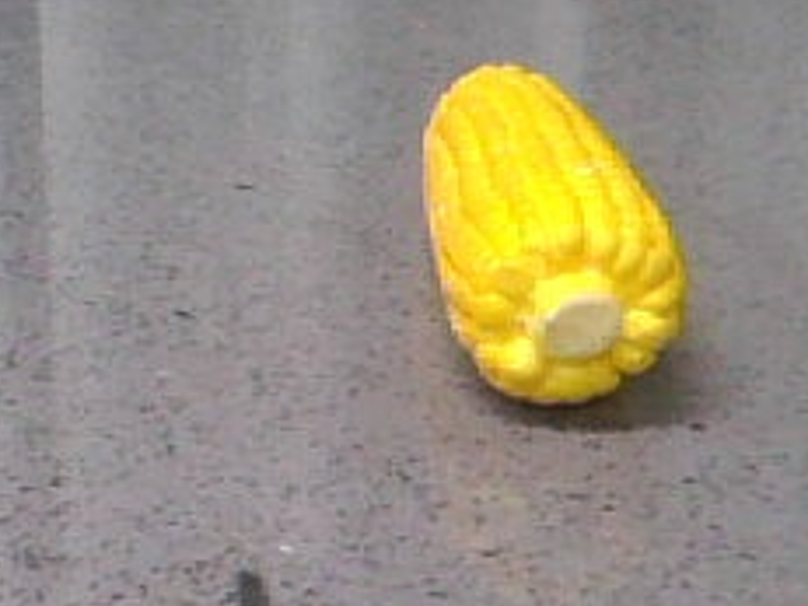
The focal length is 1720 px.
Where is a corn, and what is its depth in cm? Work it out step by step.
Location: (554, 246)
Opposite edges: (441, 281), (641, 181)
Apparent size = sqrt((641 - 441)^2 + (281 - 181)^2) = 224 px
Actual size: about 4.9 cm
Distance = focal length * actual size / apparent size = 1720 * 4.9 / 224 = 37.6 cm
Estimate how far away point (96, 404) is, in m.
0.376
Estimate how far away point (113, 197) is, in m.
0.500
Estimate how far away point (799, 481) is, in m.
0.346
